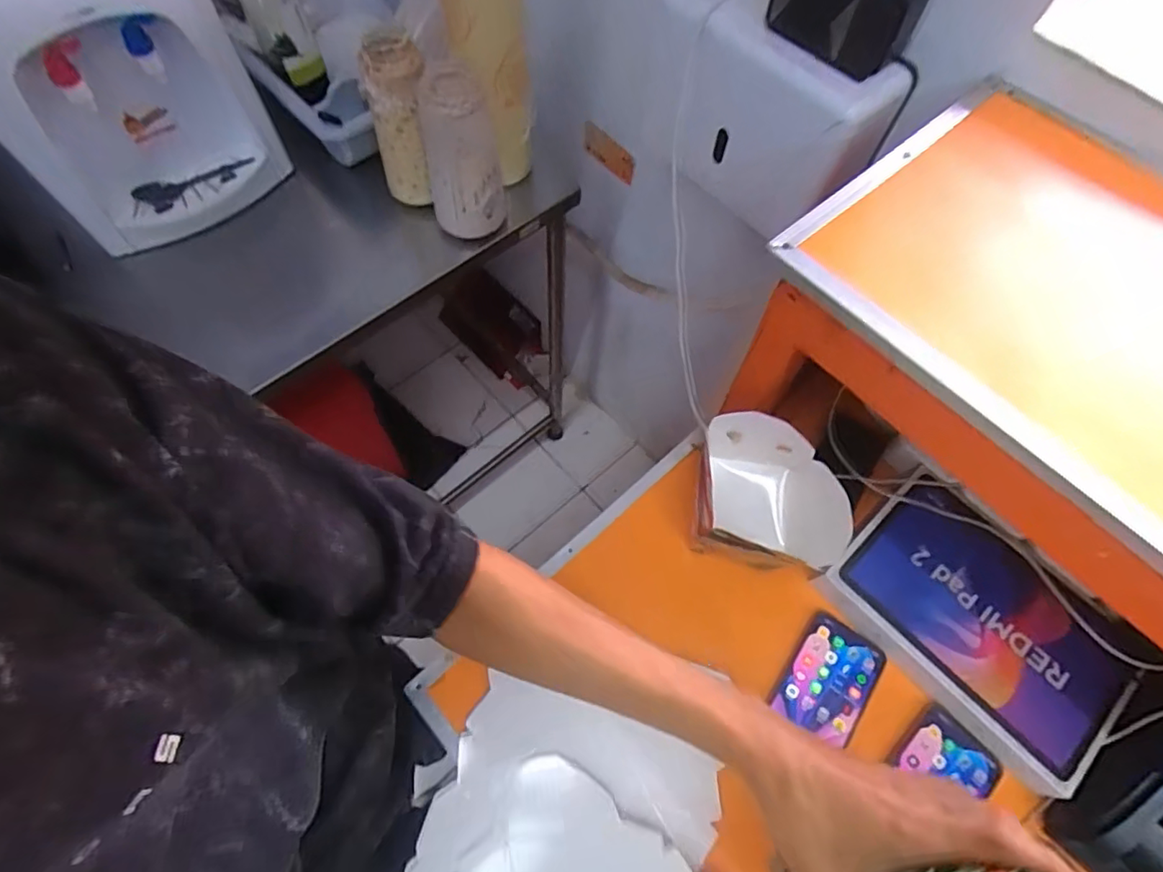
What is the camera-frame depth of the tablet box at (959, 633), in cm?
56.5
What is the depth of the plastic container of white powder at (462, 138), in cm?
72.1
